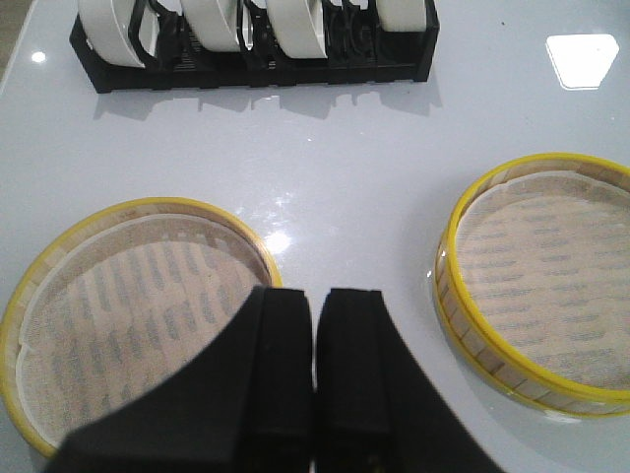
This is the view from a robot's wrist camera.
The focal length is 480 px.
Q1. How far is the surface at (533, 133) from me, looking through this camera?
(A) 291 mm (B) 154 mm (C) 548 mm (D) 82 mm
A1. (C) 548 mm

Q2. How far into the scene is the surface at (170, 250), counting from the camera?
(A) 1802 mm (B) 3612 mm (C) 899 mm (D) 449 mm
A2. (D) 449 mm

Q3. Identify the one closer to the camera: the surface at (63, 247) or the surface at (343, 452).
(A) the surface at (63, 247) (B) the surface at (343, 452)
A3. (B) the surface at (343, 452)

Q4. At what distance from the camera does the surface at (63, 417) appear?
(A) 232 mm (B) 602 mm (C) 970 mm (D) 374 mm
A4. (D) 374 mm

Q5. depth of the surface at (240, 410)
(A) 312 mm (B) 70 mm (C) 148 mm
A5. (B) 70 mm

